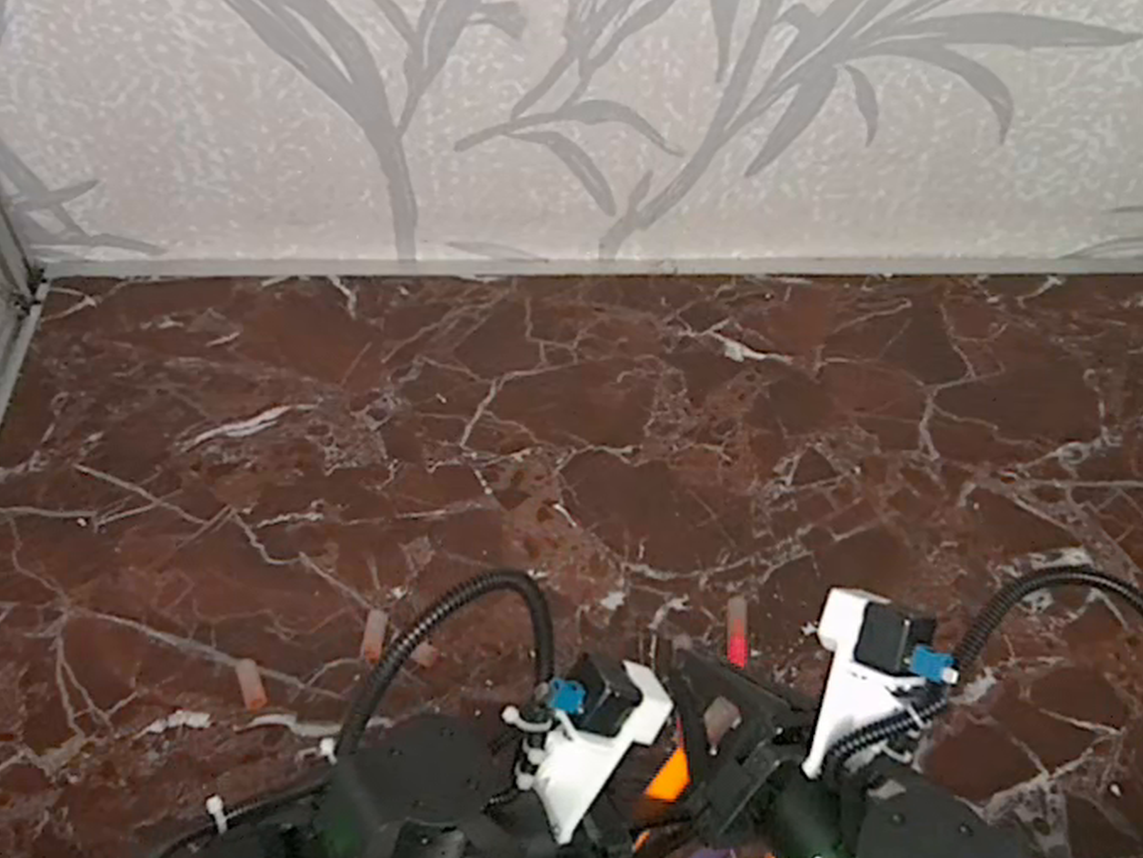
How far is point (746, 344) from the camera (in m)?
1.18
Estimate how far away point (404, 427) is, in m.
1.12
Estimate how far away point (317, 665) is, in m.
0.97
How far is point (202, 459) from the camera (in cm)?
109.4
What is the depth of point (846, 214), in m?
1.24
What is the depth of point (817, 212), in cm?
123.6
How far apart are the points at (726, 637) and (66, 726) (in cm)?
50.7
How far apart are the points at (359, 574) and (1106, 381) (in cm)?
70.4
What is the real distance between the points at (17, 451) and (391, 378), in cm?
33.7
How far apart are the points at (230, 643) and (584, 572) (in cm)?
28.6
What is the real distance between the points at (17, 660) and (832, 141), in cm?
83.9
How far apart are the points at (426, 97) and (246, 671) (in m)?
0.53
